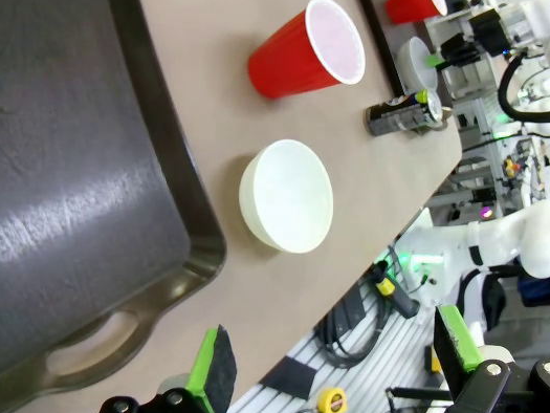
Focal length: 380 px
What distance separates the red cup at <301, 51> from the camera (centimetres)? 35.1 cm
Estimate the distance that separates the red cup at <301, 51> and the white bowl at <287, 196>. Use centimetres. 14.1 cm
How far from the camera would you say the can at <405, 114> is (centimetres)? 54.7 cm
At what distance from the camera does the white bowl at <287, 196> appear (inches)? 14.7 in
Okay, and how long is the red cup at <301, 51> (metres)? 0.126 m
